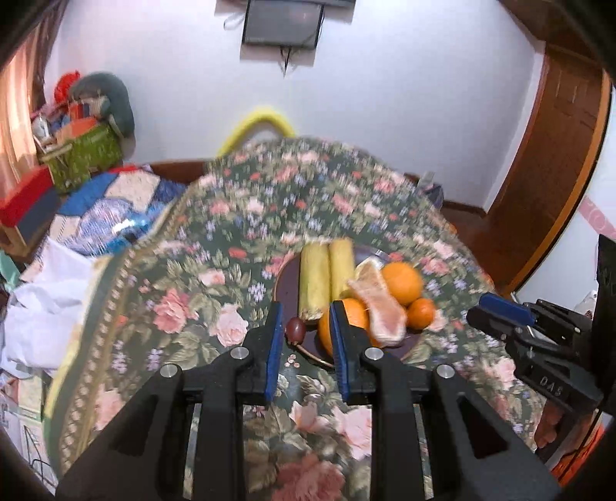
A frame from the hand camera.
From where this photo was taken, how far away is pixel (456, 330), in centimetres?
~27.0 centimetres.
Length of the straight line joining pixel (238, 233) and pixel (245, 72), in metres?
~1.170 metres.
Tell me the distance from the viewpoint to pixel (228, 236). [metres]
~0.353 metres.
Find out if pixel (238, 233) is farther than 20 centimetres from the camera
Yes.
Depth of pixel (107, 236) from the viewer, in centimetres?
~51.7 centimetres.
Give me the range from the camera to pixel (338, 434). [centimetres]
~16.4 centimetres.
